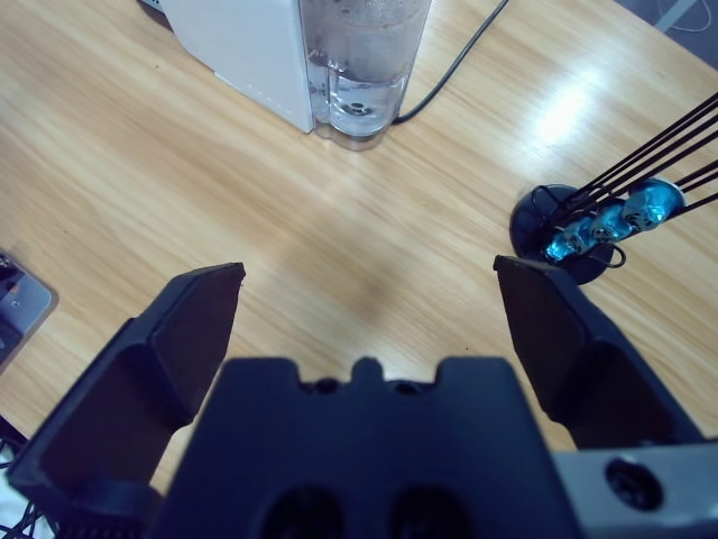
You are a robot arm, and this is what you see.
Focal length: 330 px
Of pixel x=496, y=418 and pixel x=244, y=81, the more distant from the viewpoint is pixel x=244, y=81.
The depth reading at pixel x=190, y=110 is 35.2 centimetres.
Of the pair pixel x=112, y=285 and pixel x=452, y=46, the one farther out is pixel x=452, y=46.
